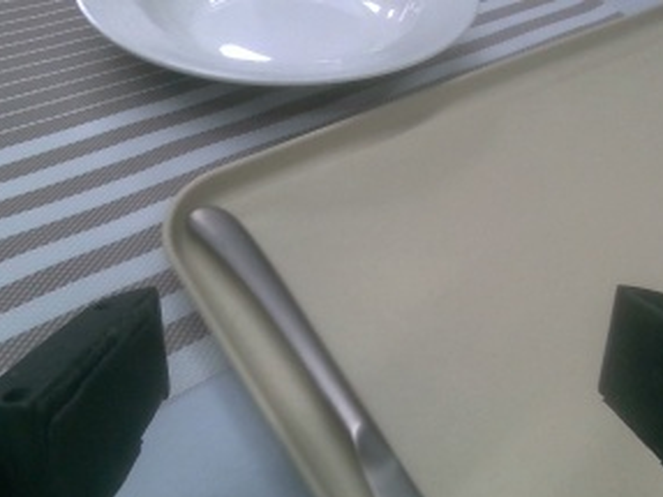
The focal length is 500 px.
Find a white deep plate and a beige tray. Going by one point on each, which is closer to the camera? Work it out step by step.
White deep plate: at (241, 40), depth: about 27.8 cm
Beige tray: at (608, 165), depth: about 23.9 cm
Compare the depths: 23.9 < 27.8
Closer: beige tray
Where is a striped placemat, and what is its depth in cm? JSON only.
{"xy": [31, 139], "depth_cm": 22.5}
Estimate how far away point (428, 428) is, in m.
0.159
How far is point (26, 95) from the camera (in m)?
0.244
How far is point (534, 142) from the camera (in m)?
0.244
